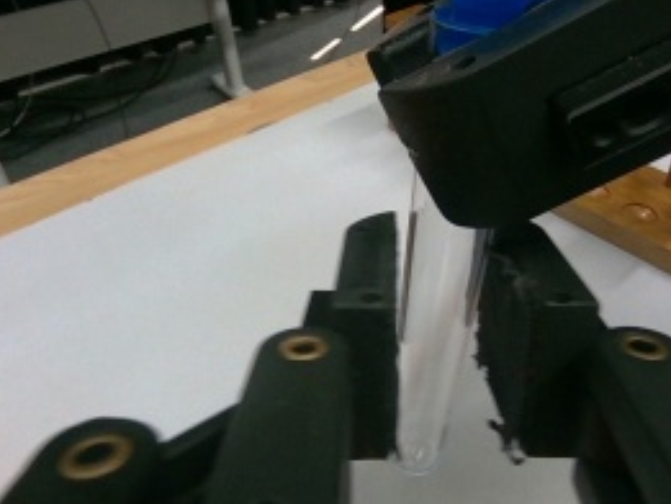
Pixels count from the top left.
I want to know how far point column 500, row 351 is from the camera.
8.5 cm
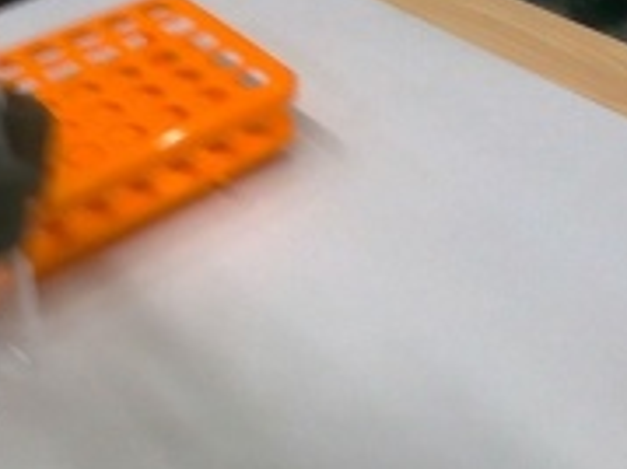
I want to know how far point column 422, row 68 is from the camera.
45.3 cm
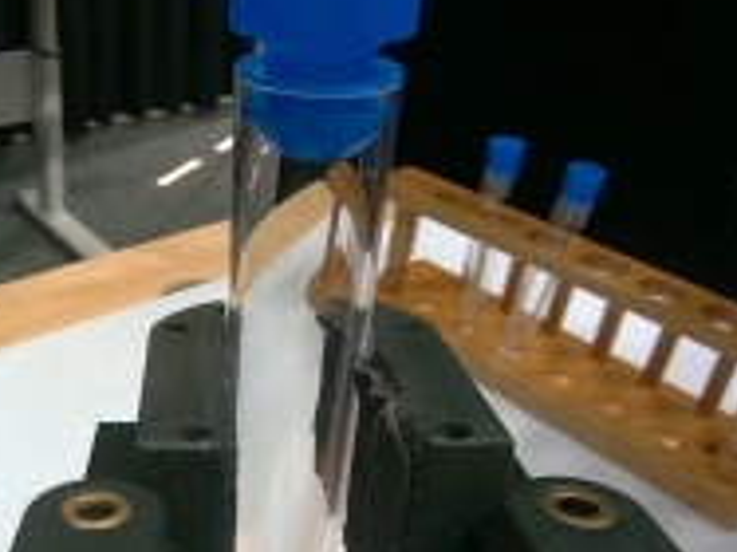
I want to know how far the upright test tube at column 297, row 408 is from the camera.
8.2 cm
